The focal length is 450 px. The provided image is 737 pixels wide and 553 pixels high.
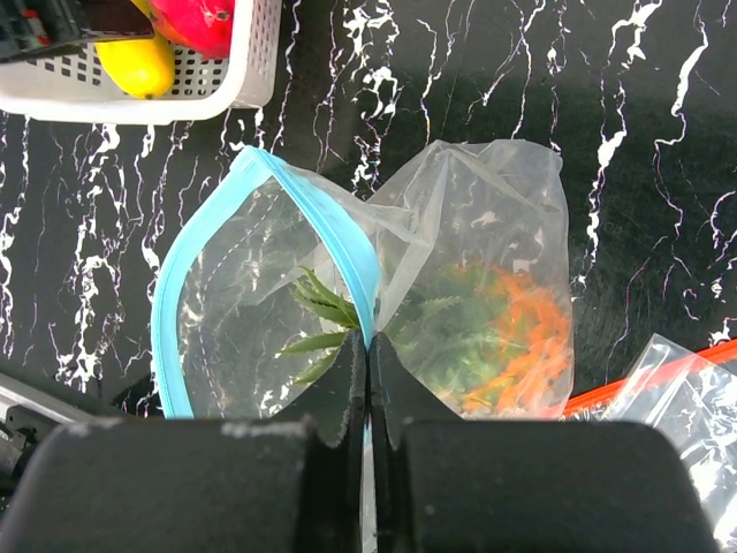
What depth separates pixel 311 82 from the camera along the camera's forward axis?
403 millimetres

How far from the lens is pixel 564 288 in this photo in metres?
0.34

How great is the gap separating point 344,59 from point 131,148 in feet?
0.81

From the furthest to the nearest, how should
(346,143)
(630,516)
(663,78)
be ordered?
(346,143) > (663,78) > (630,516)

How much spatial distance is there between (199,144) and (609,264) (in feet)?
1.26

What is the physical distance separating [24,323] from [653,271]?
65.9cm

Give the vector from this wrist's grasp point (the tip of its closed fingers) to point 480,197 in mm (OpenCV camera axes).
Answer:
(83, -83, 192)

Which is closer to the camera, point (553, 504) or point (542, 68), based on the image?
point (553, 504)

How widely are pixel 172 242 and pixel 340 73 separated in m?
0.24

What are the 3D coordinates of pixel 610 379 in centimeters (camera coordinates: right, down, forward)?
(18.1, 7.5, 34.0)

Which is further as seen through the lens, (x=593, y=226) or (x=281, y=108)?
(x=281, y=108)

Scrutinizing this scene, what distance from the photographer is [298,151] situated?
0.41 meters

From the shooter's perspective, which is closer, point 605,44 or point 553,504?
point 553,504

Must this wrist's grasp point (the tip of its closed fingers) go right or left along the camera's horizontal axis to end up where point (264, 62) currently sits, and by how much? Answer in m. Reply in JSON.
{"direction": "left", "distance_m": 0.088}

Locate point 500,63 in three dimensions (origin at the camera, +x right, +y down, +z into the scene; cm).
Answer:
(10.0, -17.1, 35.3)

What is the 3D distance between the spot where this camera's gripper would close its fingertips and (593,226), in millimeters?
260

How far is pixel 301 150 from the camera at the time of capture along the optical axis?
0.41 metres

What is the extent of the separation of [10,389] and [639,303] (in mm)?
677

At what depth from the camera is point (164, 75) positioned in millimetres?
402

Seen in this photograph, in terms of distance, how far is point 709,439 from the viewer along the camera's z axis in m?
0.32

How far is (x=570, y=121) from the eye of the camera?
0.34 meters

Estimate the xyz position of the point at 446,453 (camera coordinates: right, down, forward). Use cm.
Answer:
(0.5, 1.3, 3.3)

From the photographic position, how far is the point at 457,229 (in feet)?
1.09

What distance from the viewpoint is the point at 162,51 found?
0.40 m

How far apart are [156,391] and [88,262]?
16.4 centimetres

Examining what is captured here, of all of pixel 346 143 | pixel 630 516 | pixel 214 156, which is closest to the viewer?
pixel 630 516

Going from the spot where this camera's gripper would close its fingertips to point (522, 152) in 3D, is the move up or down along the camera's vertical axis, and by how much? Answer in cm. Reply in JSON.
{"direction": "up", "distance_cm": 12.0}
